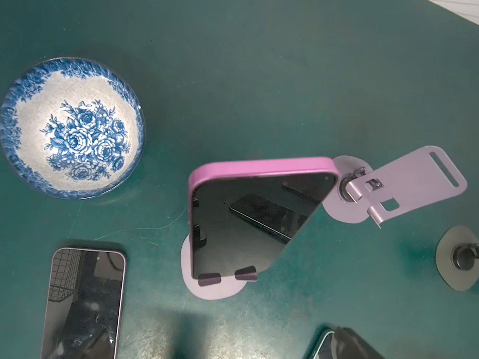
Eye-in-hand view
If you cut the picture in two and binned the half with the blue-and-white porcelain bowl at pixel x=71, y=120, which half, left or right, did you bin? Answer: left
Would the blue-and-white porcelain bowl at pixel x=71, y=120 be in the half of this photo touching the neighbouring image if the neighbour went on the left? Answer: yes
